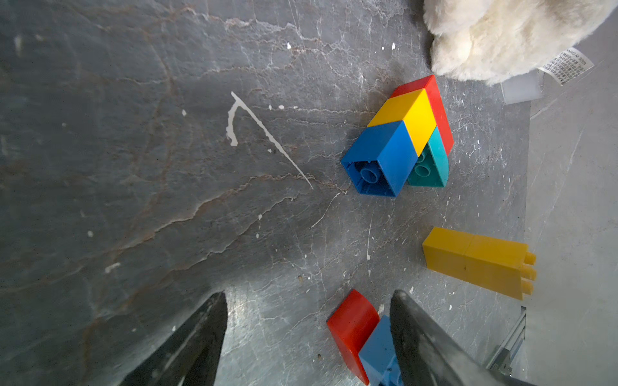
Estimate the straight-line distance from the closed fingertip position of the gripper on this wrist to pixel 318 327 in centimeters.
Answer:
7.0

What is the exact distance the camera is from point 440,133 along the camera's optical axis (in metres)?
0.18

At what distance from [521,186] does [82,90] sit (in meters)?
0.75

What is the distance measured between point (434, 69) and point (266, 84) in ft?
0.64

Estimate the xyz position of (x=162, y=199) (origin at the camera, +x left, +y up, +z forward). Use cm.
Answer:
(6.4, -0.6, 9.4)

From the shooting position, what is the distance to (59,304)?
0.08 m

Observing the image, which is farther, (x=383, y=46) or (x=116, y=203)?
(x=383, y=46)

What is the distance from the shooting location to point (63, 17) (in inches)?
2.97

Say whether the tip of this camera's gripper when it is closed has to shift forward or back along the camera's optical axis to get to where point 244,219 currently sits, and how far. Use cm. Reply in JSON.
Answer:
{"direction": "forward", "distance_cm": 2.1}

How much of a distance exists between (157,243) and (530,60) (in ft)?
1.07

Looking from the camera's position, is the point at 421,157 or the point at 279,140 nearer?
the point at 279,140

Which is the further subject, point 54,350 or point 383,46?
point 383,46

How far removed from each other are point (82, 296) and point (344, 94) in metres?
0.17

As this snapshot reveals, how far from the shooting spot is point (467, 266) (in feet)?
0.66

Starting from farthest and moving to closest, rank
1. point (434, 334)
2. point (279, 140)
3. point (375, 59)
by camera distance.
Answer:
1. point (375, 59)
2. point (279, 140)
3. point (434, 334)

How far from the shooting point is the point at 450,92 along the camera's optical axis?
0.26 metres

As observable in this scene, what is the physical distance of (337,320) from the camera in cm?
15.3

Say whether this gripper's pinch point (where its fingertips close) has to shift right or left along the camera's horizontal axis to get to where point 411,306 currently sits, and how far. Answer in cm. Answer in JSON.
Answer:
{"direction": "right", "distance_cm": 3.9}

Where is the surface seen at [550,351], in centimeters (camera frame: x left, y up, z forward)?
(-62.0, -40.2, 55.3)

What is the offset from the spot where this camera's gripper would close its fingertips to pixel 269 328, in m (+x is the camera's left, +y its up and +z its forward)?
(0.023, -0.030, 0.033)

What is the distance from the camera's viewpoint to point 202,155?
0.339 ft

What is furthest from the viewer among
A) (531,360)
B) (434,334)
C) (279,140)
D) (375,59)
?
(531,360)

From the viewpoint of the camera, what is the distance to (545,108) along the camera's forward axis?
0.57 metres

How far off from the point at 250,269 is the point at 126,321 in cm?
5.4

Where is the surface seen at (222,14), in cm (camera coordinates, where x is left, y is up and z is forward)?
(4.2, 7.8, 10.6)

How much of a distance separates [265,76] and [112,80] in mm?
66

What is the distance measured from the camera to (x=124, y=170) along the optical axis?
87 mm
